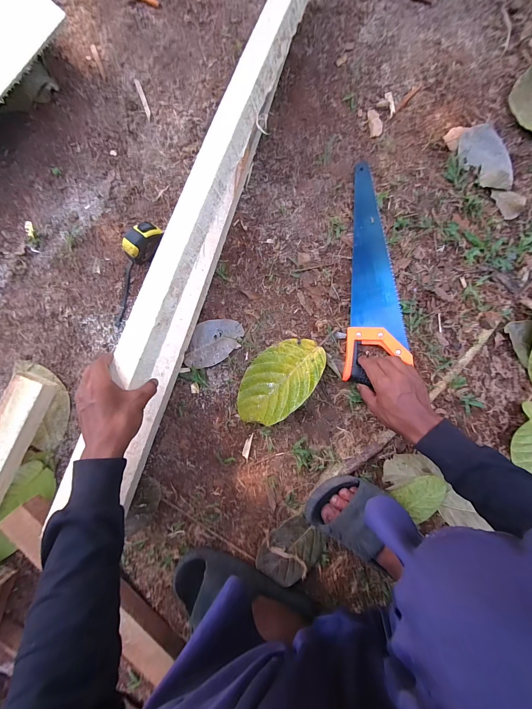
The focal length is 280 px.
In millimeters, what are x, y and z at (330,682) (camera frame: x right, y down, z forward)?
(59, 297, 252)

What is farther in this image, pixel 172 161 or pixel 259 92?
pixel 172 161

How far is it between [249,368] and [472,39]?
82.3 cm

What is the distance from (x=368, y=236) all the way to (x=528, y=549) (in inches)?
19.99

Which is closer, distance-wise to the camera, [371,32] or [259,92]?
[259,92]

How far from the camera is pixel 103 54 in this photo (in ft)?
1.97

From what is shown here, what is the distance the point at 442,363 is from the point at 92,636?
0.62 m

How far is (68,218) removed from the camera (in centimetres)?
57.4

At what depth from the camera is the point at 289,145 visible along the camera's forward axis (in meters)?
0.57

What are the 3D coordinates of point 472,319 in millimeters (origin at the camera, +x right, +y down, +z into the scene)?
(395, -68, 529)

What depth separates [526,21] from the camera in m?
0.58

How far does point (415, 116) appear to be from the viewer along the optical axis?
0.56 meters

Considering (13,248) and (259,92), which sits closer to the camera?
(259,92)

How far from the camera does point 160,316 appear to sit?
1.391ft

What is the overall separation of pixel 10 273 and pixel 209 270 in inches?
16.43

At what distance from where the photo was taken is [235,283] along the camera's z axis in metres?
0.56

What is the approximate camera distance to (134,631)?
1.551 ft

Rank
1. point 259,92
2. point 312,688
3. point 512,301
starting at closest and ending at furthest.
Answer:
point 312,688 < point 259,92 < point 512,301

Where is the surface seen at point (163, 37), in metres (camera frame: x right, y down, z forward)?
(-0.221, -0.684, 0.604)

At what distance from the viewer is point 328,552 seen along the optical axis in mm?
521

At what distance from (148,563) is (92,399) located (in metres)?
0.36

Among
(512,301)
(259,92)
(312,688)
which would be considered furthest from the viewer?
(512,301)

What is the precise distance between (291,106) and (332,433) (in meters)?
0.67
